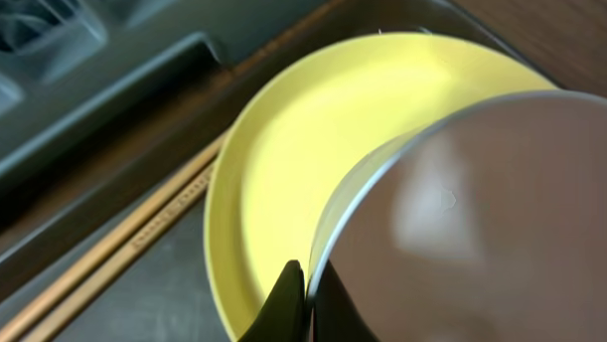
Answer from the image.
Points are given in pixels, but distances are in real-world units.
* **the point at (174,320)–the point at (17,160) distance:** 10.2 cm
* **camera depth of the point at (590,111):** 9.5 cm
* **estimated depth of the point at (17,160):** 14.3 cm
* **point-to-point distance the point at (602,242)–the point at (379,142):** 9.4 cm
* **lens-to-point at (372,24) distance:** 19.4 cm
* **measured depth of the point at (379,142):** 16.7 cm
